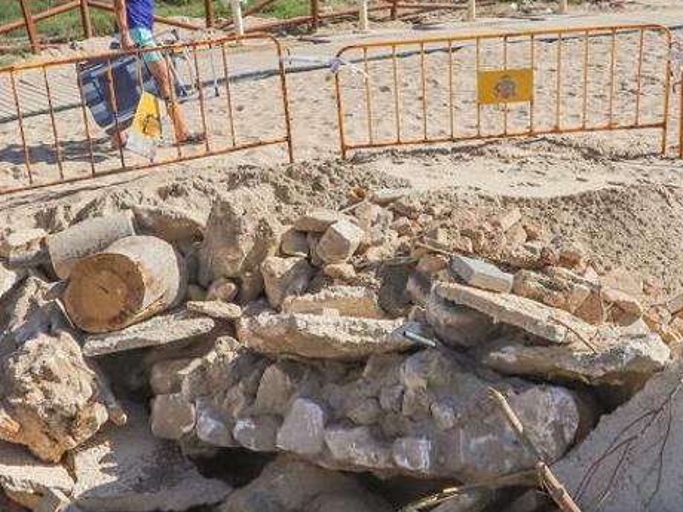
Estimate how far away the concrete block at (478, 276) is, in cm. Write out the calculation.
Edge pixels: (450, 266), (514, 282)
Physical size ≈ 31.0 cm
Size in the image = √((514 - 450)² + (282 - 266)²) = 66 px
Focal length ≈ 1050 px
Depth = focal length × physical size / size in the image = 1050 × 31.0 / 66 = 493.2 cm
